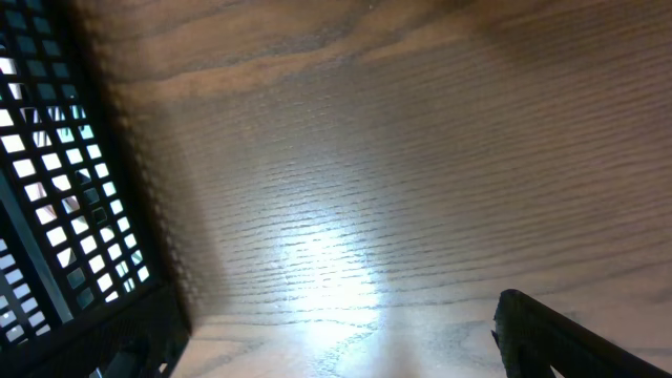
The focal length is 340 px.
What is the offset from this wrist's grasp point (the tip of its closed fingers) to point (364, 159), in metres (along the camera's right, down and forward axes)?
(0.020, -0.052, 0.115)

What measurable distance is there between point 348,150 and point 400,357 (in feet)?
0.517

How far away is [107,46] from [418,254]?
239 mm

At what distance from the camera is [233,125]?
216 millimetres

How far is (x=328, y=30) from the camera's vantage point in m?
0.192

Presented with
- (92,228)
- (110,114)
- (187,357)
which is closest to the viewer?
(92,228)

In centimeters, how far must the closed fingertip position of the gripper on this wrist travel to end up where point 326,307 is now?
16.0

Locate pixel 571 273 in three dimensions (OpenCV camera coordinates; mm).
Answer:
(150, 54, 211)

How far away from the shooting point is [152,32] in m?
0.207

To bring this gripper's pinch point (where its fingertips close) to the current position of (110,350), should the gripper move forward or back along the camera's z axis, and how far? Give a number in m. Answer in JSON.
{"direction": "back", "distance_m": 0.024}

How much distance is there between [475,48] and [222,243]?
0.203 m

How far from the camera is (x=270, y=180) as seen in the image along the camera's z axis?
22.3 centimetres

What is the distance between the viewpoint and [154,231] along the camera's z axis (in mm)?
247

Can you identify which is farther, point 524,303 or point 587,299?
point 587,299

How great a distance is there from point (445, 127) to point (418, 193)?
1.69 inches

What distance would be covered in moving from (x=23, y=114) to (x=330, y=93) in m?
0.159

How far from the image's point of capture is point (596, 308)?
0.707ft

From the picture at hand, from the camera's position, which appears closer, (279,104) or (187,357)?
(279,104)

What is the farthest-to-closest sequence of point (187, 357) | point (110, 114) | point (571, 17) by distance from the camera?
1. point (187, 357)
2. point (110, 114)
3. point (571, 17)

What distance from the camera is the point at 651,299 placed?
0.208 m

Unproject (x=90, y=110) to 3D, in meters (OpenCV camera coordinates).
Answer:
(-0.153, -0.048, 0.213)

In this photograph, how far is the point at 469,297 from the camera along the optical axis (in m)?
0.227

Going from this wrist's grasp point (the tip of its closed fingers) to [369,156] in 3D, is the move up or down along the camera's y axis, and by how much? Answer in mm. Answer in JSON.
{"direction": "up", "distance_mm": 54}

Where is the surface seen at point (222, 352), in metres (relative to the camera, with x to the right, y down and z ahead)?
(-0.089, 0.133, 0.273)

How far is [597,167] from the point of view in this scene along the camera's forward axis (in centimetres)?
19.2

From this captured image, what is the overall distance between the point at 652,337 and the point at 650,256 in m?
0.058

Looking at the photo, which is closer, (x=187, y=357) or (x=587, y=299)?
(x=587, y=299)
